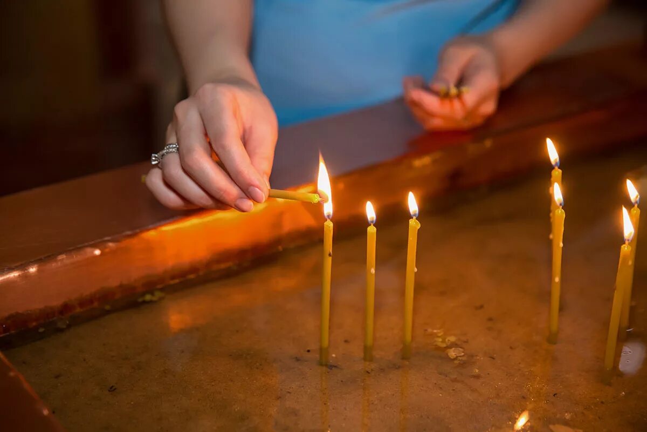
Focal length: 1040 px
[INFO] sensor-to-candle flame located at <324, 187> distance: 76.5 cm.
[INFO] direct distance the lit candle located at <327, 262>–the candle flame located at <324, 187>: 5.5 cm.
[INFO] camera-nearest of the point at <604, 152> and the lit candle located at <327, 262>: The lit candle located at <327, 262>.
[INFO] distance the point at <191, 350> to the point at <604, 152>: 52.4 cm.
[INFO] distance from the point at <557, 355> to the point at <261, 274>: 25.9 cm.
